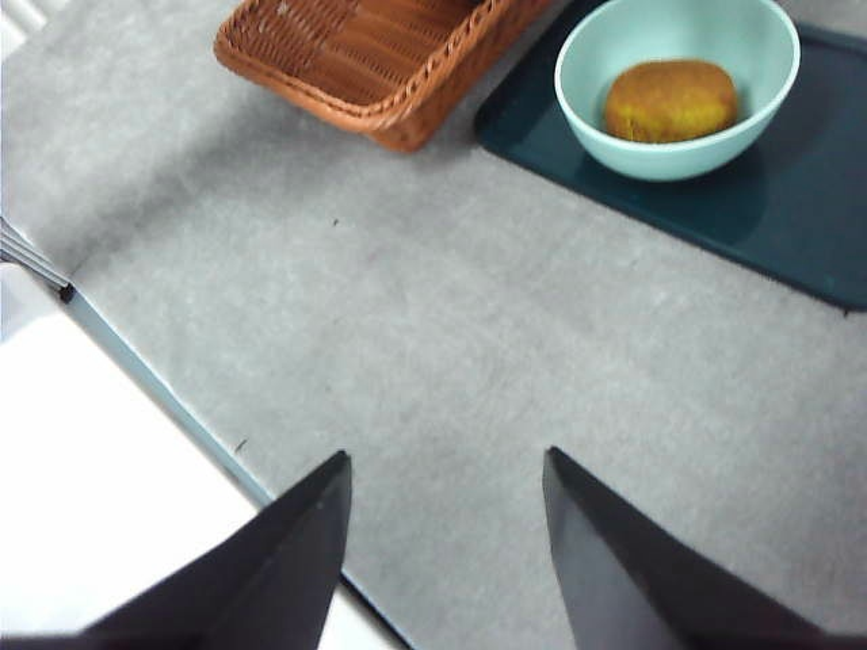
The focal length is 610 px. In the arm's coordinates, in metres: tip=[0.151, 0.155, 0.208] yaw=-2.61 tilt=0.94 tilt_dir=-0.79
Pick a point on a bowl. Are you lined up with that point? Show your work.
Bowl: at (664, 161)
Where the gripper would land if lowered vertically: (574, 586)
Error right in the picture ≈ 0.071 m
Error up in the picture ≈ 0.192 m
Picture right, in the arm's axes = (cos(yaw), sin(yaw)) = (cos(-2.61), sin(-2.61)) = (-0.862, -0.507)
Picture up, in the arm's axes = (-sin(yaw), cos(yaw)) = (0.507, -0.862)
Move = error right × picture right + error up × picture up = 0.071 × (-0.862, -0.507) + 0.192 × (0.507, -0.862) = (0.036, -0.202) m
New position = tip + move = (0.151, 0.155) + (0.036, -0.202) = (0.187, -0.047) m
Distance to move = √(0.036² + (-0.202)²) = 0.205 m
Lined up (within 0.02 m)? 0.205 ≥ 0.02, so no
